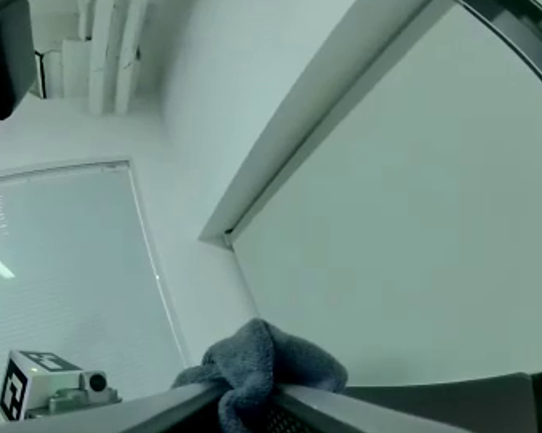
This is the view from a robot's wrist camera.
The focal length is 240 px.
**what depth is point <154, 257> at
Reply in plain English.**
From where the picture was taken, point <154, 257> is about 40.6 inches away.

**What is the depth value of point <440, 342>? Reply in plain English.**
From where the picture was taken, point <440, 342> is about 18.9 inches away.

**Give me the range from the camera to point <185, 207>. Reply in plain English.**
Along the camera's viewing axis, point <185, 207> is 48.0 inches out.

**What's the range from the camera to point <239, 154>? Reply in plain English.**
Point <239, 154> sits 32.0 inches from the camera.

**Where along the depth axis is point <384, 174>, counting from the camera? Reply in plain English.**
The distance from the camera to point <384, 174> is 24.1 inches.

